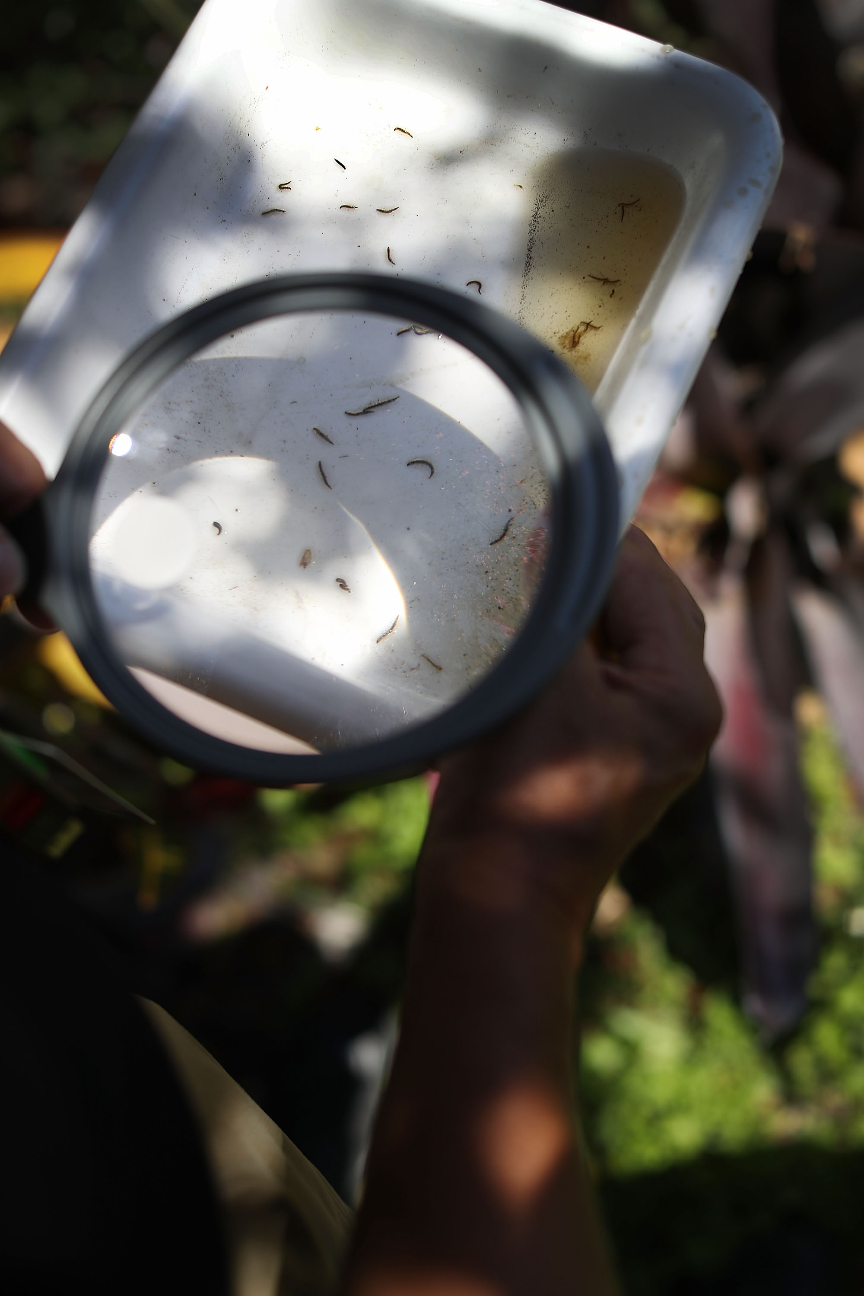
To fit around the black magnifier rim at [548, 432], the fingers should spread 10.0 centimetres.
The straight-line distance between the magnifying glass at [327, 528] and the black magnifier rim at [548, 432] is 5.3 centimetres.
The real-world width of the magnifying glass at [327, 528] is close to 11.8 centimetres.
